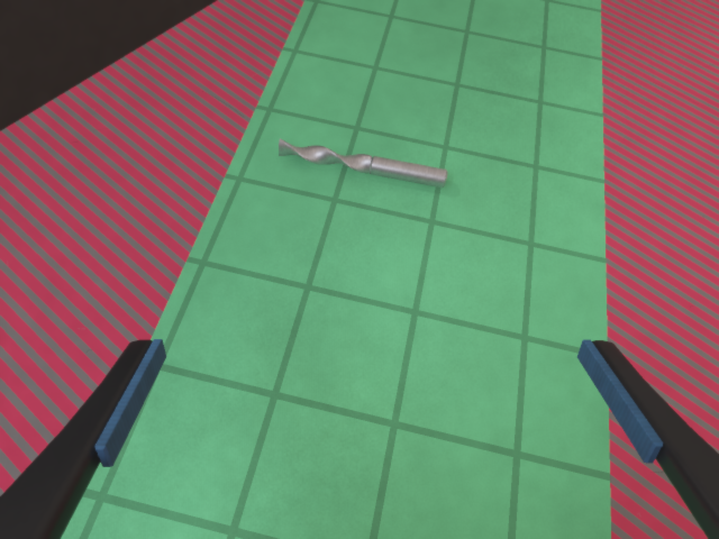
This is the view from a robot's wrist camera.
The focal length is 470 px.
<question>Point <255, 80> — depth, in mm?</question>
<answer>approximately 302 millimetres</answer>
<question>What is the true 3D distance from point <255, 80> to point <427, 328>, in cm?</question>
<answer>approximately 19.4 centimetres</answer>
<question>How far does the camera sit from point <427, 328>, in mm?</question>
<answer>approximately 232 millimetres</answer>
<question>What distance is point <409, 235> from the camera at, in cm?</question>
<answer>approximately 25.6 centimetres</answer>
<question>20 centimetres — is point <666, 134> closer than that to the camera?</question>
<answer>no</answer>
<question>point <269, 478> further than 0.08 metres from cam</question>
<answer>yes</answer>
